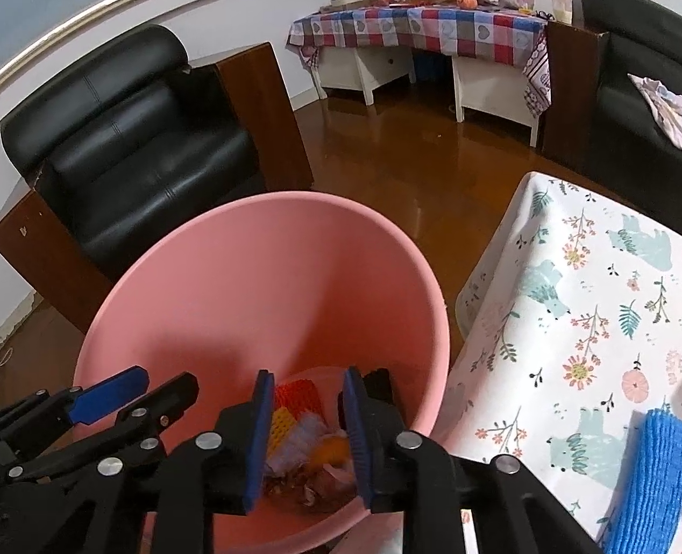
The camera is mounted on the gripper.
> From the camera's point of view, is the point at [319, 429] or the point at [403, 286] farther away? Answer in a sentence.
When the point at [403, 286] and the point at [319, 429] are compared by camera distance, the farther is the point at [319, 429].
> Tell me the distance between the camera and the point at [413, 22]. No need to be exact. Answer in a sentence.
In this image, the depth of the point at [413, 22] is roughly 103 cm.
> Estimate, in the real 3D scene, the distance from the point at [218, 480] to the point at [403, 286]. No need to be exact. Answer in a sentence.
Taking depth into account, the point at [218, 480] and the point at [403, 286] are 14 cm apart.
